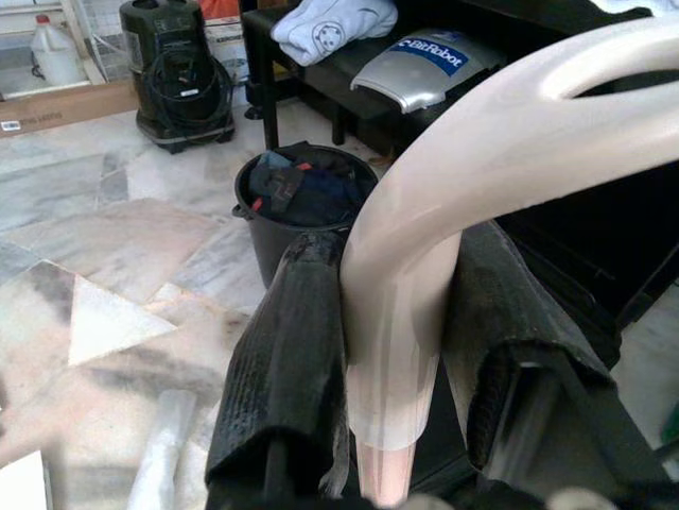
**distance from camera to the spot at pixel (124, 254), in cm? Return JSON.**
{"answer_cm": 106.7}

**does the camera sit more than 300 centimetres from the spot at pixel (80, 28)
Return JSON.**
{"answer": false}

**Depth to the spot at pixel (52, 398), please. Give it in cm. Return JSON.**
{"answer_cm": 80.2}

